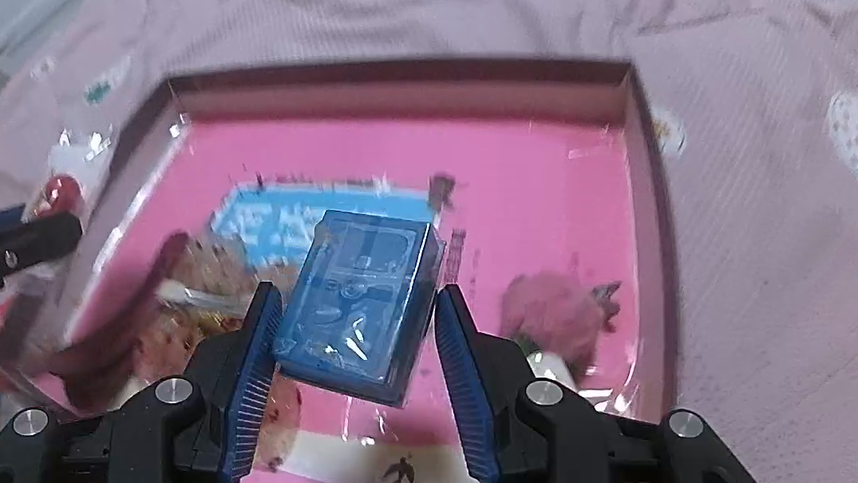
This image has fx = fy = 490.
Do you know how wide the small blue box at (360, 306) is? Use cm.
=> 3.1
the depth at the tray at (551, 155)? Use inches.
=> 9.5
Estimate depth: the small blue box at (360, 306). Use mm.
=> 103
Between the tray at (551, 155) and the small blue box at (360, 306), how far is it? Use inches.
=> 6.8
